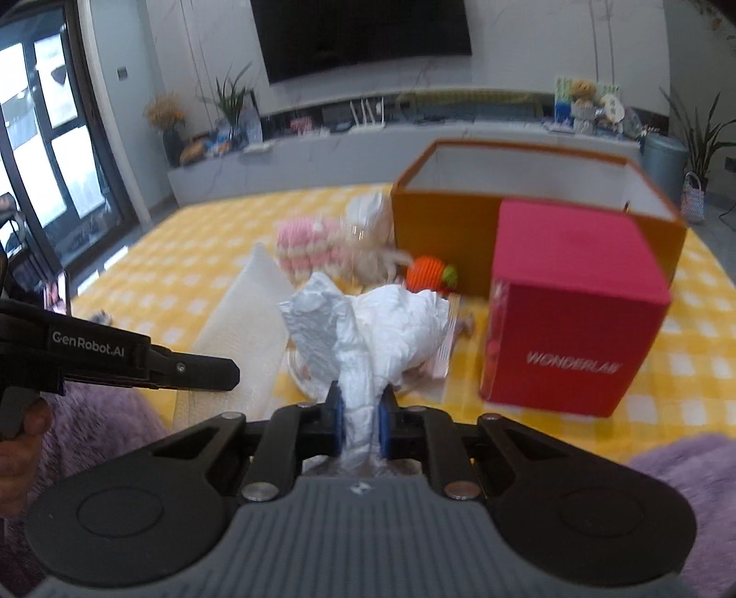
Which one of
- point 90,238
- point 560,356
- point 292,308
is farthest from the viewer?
point 90,238

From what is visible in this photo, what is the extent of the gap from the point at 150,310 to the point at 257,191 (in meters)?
1.875

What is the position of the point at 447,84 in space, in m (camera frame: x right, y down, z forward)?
(0.454, -1.229, 1.542)

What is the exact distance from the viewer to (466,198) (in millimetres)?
279

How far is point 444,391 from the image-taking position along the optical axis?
0.265 metres

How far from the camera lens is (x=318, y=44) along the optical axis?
4.881 ft

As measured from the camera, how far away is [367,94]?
5.617 ft

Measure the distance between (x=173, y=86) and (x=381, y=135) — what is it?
1.825 meters

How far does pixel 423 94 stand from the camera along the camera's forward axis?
1.629 m

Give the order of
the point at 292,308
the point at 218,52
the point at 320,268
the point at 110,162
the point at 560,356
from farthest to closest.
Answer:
the point at 110,162, the point at 218,52, the point at 320,268, the point at 560,356, the point at 292,308

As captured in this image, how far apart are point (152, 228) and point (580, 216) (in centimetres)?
268.4

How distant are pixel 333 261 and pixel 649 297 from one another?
0.964 ft

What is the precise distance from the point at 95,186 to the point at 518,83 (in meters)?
3.173

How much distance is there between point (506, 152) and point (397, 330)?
0.391 m

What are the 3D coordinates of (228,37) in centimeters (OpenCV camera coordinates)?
(-90.3, -181.2, 161.6)

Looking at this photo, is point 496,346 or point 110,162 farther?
point 110,162

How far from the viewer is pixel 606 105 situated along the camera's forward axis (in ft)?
3.960

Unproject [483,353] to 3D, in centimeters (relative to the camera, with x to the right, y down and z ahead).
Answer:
(10.4, 3.8, 28.9)

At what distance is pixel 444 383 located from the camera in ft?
0.888

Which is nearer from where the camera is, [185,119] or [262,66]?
[262,66]

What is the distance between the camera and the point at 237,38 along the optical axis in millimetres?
1615

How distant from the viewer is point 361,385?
0.405 ft

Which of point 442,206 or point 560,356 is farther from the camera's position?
point 442,206
